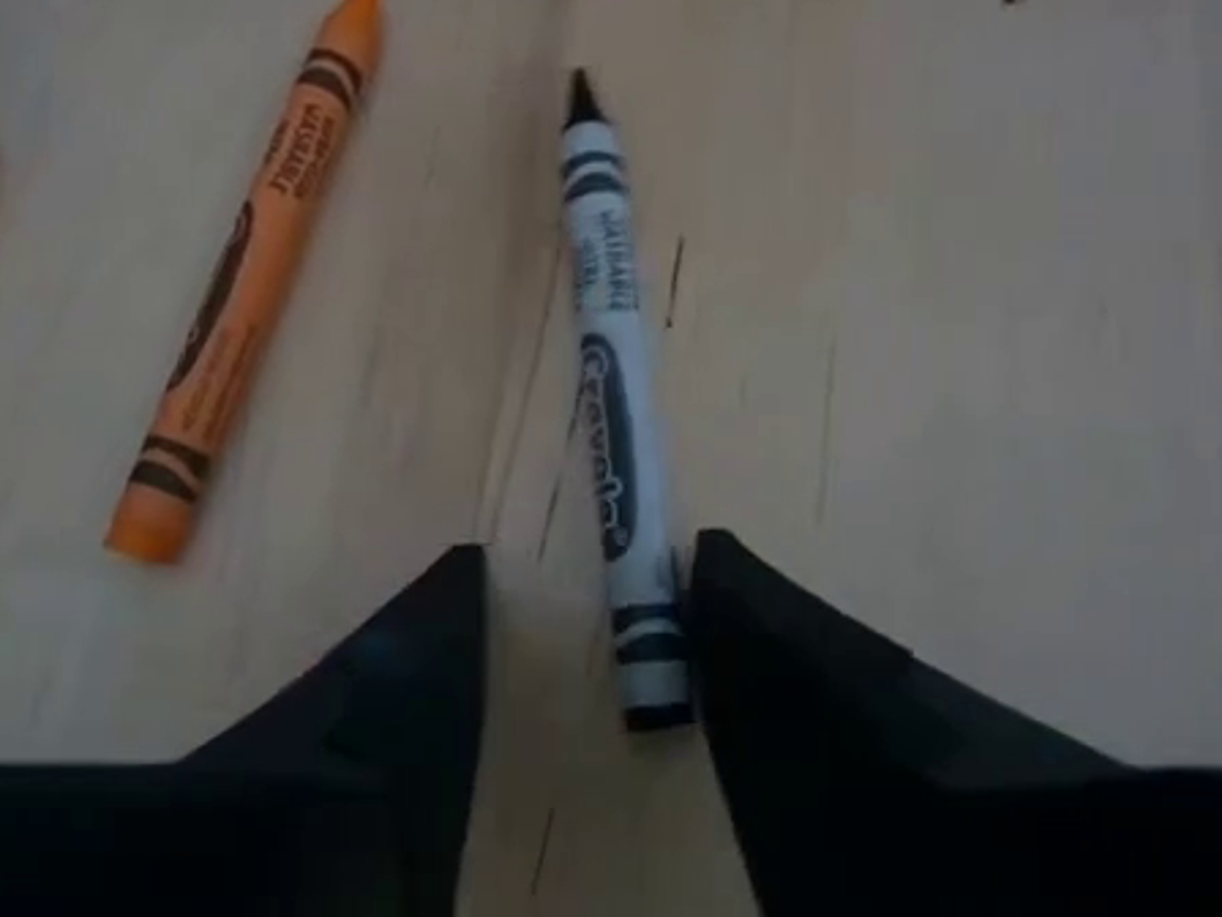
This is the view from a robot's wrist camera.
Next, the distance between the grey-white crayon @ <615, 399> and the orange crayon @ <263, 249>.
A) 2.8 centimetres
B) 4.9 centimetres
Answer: B)
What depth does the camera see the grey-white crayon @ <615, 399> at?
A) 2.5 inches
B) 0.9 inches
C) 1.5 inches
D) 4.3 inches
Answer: D)
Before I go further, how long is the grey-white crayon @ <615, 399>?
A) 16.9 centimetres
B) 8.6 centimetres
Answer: B)
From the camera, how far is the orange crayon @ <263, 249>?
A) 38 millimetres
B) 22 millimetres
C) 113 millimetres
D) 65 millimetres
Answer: C)
